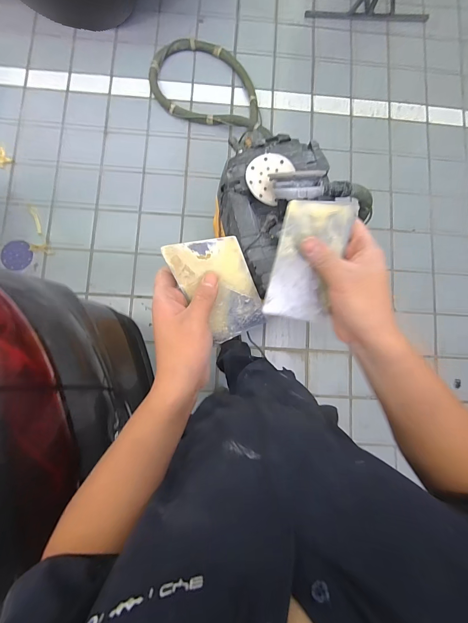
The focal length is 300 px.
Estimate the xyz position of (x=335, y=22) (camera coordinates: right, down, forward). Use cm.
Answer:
(56.5, -161.0, 166.8)

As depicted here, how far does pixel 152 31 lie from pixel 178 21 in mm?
154

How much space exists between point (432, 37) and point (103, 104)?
1842 millimetres

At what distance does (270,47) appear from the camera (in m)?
1.61

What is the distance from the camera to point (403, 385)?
30.0 centimetres

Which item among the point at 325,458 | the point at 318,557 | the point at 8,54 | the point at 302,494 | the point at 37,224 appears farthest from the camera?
the point at 8,54

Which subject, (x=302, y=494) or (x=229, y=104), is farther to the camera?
(x=229, y=104)

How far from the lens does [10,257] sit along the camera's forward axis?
142.9 cm

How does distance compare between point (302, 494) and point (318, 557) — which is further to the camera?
point (302, 494)

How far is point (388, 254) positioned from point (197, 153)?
114.2 cm

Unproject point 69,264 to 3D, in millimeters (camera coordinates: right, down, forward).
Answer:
(-789, -228, 1440)

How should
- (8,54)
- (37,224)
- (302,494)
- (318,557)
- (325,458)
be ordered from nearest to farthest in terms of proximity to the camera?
(318,557), (302,494), (325,458), (37,224), (8,54)

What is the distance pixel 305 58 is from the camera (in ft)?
5.32

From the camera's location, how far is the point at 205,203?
1.50 m

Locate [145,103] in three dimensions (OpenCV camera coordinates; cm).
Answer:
(-46.4, -109.8, 157.7)

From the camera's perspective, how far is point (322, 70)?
63.71 inches

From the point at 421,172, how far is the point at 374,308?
174.8cm

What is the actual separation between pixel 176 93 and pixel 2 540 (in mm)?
1858

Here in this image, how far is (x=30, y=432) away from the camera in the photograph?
45.6 cm

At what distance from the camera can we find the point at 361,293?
270mm

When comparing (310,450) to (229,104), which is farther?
(229,104)

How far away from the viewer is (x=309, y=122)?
1.57 m

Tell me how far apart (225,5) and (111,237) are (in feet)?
4.79
